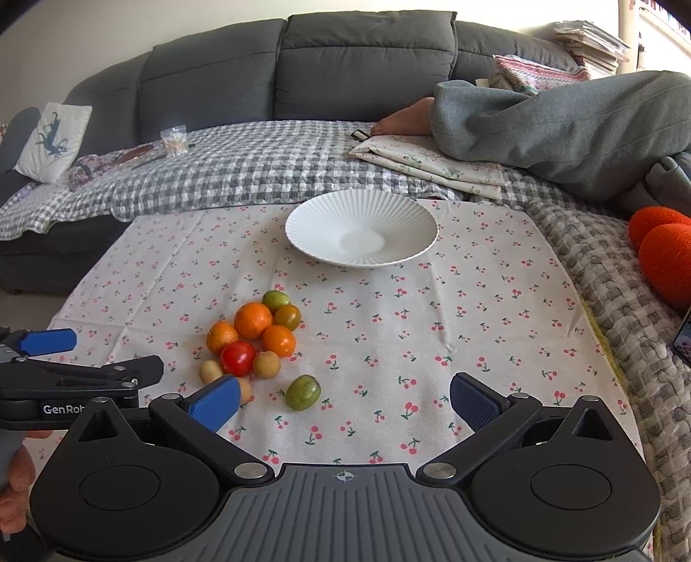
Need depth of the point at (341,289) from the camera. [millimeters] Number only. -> 412
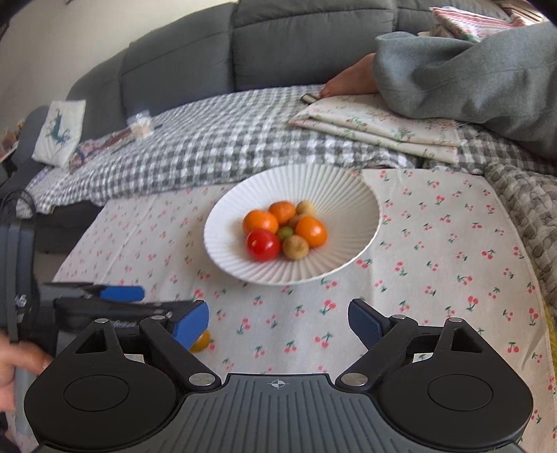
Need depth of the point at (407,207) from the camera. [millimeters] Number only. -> 328
